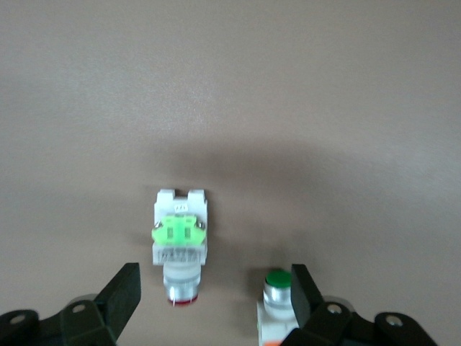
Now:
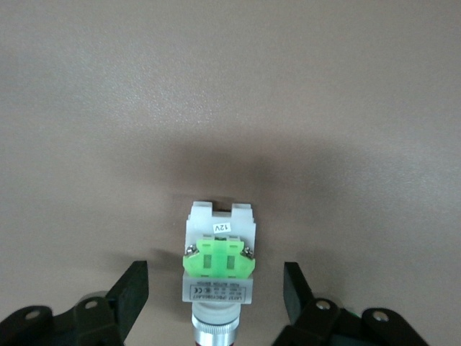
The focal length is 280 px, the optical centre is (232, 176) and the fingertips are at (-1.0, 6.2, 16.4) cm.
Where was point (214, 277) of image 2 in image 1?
[176, 244]
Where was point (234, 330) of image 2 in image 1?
[196, 286]
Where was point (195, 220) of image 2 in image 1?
[161, 203]
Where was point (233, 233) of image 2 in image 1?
[189, 212]
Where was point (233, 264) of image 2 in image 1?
[189, 234]
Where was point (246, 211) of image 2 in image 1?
[199, 195]
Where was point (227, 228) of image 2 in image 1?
[185, 208]
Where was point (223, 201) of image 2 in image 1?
[185, 188]
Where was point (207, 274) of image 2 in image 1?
[170, 243]
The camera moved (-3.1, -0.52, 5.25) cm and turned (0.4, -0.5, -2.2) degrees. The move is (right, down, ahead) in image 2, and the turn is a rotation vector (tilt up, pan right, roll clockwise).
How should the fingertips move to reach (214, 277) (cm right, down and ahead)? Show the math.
In image 1: (176, 244)
Lens distortion: small
Without the rotation = (176, 244) rotated by (-0.4, 0.5, 2.2) degrees = (176, 244)
Parallax in x = 176 - 214 = -38 px
Pixels from centre = 176 - 232 = -56 px
Depth = (focal length · move right - pixels from centre · move ahead) / parallax = (280 · (-3.1) - (-56) · 5.25) / (-38) = (-868 - (-294)) / (-38) = -574 / (-38) = 15.1 cm
Right of the camera = (x - centre x) · depth / focal length = (214 - 232) · 15.1 / 280 = -1.0 cm
Down from the camera = (y - centre y) · depth / focal length = (277 - 176) · 15.1 / 280 = 5.4 cm
From the fingertips = (right, down, depth) - fingertips = (-1.0, 5.4, 15.1) - (-1.0, 6.2, 16.4) = (0.0, -0.8, -1.3) cm
Between the fingers? yes
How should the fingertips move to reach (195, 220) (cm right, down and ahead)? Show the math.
In image 1: (161, 203)
Lens distortion: small
Without the rotation = (161, 203) rotated by (-0.4, 0.5, 2.2) degrees = (163, 202)
Parallax in x = 163 - 195 = -32 px
Pixels from centre = 163 - 232 = -69 px
Depth = (focal length · move right - pixels from centre · move ahead) / parallax = (280 · (-3.1) - (-69) · 5.25) / (-32) = (-868 - (-362.25)) / (-32) = -505.75 / (-32) = 15.8 cm
Right of the camera = (x - centre x) · depth / focal length = (195 - 232) · 15.8 / 280 = -2.1 cm
Down from the camera = (y - centre y) · depth / focal length = (220 - 176) · 15.8 / 280 = 2.5 cm
From the fingertips = (right, down, depth) - fingertips = (-2.1, 2.5, 15.8) - (-1.0, 6.2, 16.4) = (-1.1, -3.7, -0.6) cm
Between the fingers? no
